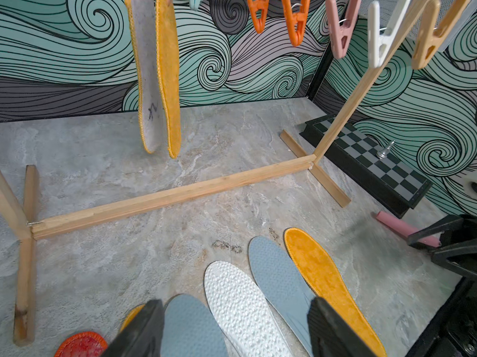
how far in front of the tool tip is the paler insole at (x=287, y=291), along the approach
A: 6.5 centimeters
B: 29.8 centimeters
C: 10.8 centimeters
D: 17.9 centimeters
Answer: D
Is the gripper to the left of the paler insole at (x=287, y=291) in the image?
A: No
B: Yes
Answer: B
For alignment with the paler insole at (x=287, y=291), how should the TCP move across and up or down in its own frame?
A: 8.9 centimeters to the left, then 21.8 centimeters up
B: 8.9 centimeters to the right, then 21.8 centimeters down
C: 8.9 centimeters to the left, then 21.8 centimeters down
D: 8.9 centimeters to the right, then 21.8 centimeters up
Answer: B
